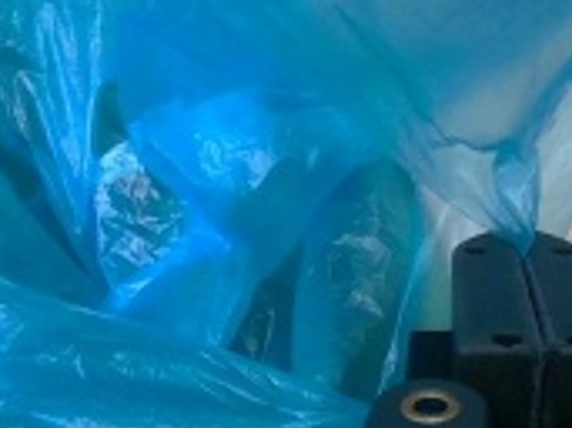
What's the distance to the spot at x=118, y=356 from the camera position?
That's 141 mm.
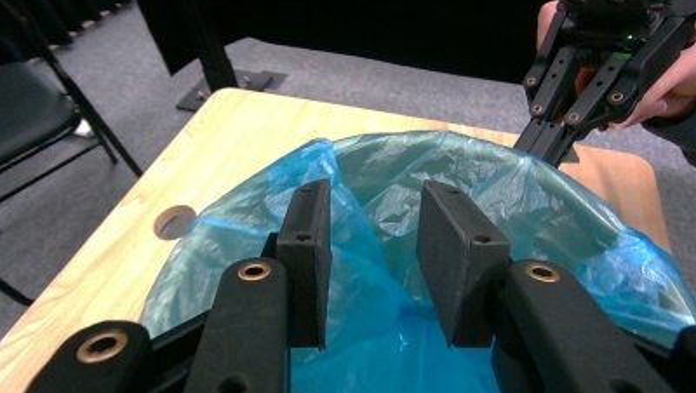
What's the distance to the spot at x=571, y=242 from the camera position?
That's 179 mm.
